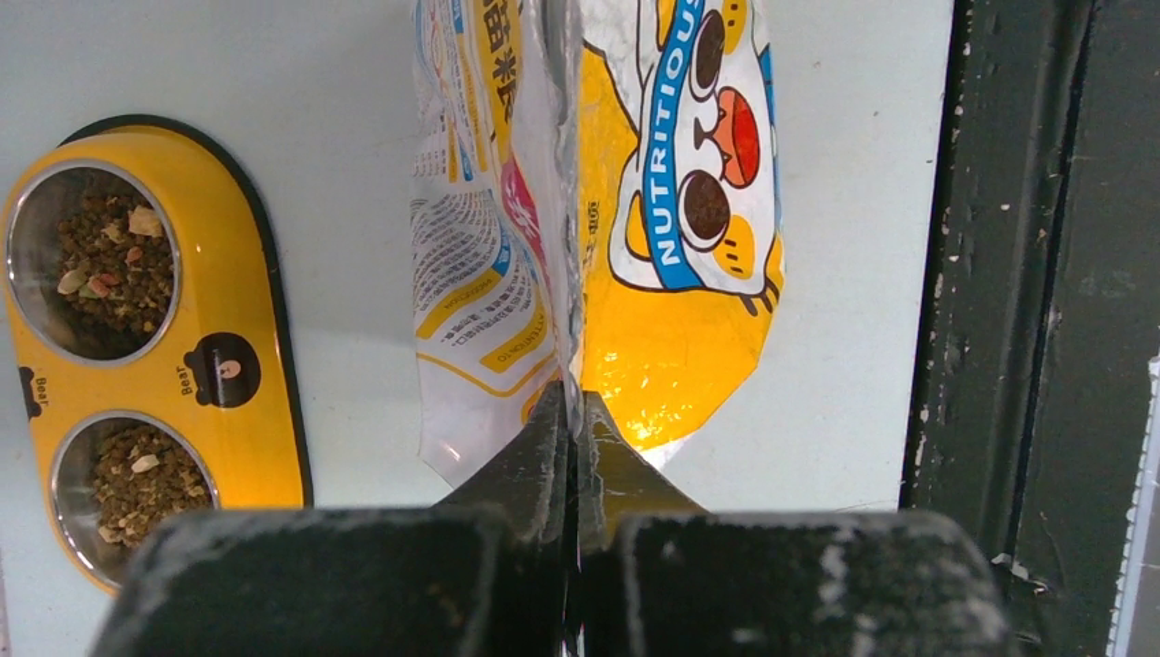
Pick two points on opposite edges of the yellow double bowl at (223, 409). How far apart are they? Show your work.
Real span ~ 18.4 cm
Edges: (21, 377), (278, 326)
Span in the image = sqrt((278 - 21)**2 + (377 - 326)**2) = 262 px
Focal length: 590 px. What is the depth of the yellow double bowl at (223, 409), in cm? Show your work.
Distance from the camera = focal length * real span / span in the image = 590 * 18.4 / 262 = 41.4 cm
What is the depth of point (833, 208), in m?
0.35
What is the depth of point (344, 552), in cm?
3.3
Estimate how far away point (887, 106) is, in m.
0.34
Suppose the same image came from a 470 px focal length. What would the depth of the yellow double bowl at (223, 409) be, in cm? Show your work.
Distance from the camera = focal length * real span / span in the image = 470 * 18.4 / 262 = 33.0 cm
